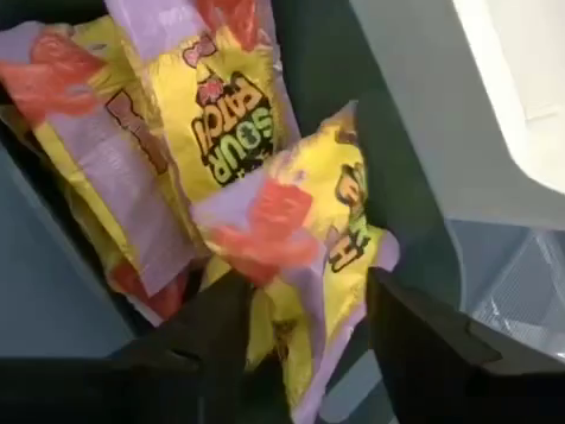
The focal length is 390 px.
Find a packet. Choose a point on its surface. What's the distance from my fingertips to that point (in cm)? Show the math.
Where the fingertips would meet: at (313, 279), depth ≈ 10.9 cm
Packet: at (61, 67), depth ≈ 8.7 cm
Forward = object depth - fingertip depth = 8.7 - 10.9 = -2.2 cm
Right of the fingertips ≈ -6.0 cm
Down from the fingertips ≈ -5.2 cm
Straight-line distance = √(forward² + right² + down²) = √((-2.2)² + (-6.0)² + (-5.2)²) = 8.2 cm
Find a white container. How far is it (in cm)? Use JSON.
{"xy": [516, 73], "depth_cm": 25.7}
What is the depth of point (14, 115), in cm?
8.8
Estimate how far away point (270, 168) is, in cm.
9.6
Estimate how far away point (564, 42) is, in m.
0.23
